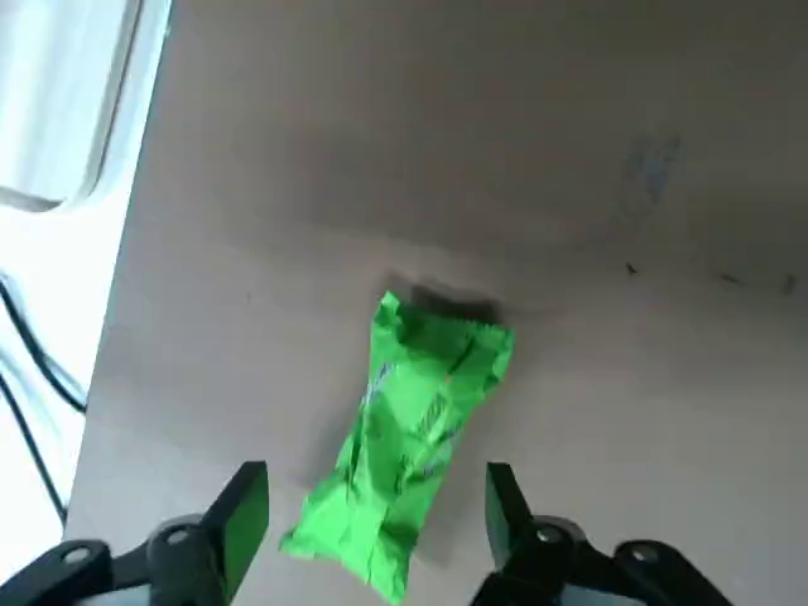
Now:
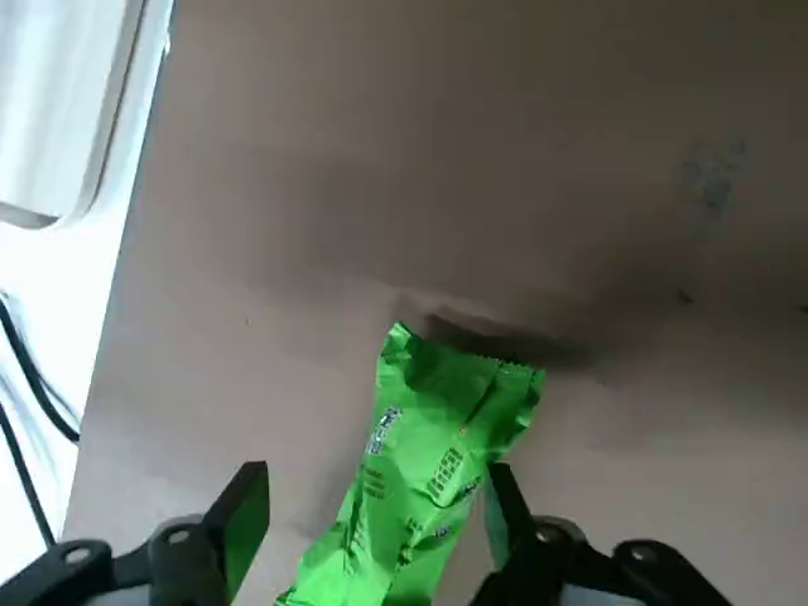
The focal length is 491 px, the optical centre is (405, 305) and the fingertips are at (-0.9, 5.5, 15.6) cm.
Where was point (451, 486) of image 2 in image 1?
[437, 428]
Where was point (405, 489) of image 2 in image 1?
[399, 431]
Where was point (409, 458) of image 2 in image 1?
[401, 405]
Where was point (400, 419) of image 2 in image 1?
[393, 373]
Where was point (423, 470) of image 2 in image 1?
[413, 415]
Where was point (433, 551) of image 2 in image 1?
[422, 484]
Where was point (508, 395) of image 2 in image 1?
[484, 352]
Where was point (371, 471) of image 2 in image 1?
[369, 417]
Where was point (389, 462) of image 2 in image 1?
[384, 409]
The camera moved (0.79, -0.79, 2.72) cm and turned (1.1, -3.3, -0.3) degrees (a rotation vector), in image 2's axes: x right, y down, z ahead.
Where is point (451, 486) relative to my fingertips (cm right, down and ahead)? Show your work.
Match in image 1: (437, 428)
Lens distortion: small
With the camera's turn undone = (437, 428) rotated by (-1.1, 3.3, 0.3) degrees = (465, 439)
Shift in y = 439 - 486 = -47 px
Pixels from centre = 439 - 305 = 134 px
Depth = (focal length · move down - pixels from centre · move ahead) / shift = (491 · (-0.79) - 134 · 2.72) / (-47) = (-387.89 - 364.48) / (-47) = -752.37 / (-47) = 16.0 cm
Right of the camera = (x - centre x) · depth / focal length = (451 - 405) · 16.0 / 491 = 1.5 cm
Down from the camera = (y - centre y) · depth / focal length = (486 - 305) · 16.0 / 491 = 5.9 cm
Offset = (right, down, depth) - fingertips = (1.5, 5.9, 16.0) - (-0.9, 5.5, 15.6) = (2.4, 0.4, 0.4) cm
Between the fingers? maybe
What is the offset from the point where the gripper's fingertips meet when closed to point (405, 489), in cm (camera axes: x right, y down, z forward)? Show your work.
Match in image 1: (399, 431)
Lens distortion: small
With the camera's turn undone = (399, 431) rotated by (-1.1, 3.3, 0.3) degrees = (427, 441)
Shift in y = 441 - 489 = -48 px
Pixels from centre = 441 - 305 = 136 px
Depth = (focal length · move down - pixels from centre · move ahead) / shift = (491 · (-0.79) - 136 · 2.72) / (-48) = (-387.89 - 369.92) / (-48) = -757.81 / (-48) = 15.8 cm
Right of the camera = (x - centre x) · depth / focal length = (405 - 405) · 15.8 / 491 = 0.0 cm
Down from the camera = (y - centre y) · depth / focal length = (489 - 305) · 15.8 / 491 = 5.9 cm
Offset = (right, down, depth) - fingertips = (0.0, 5.9, 15.8) - (-0.9, 5.5, 15.6) = (0.9, 0.4, 0.2) cm
Between the fingers? yes
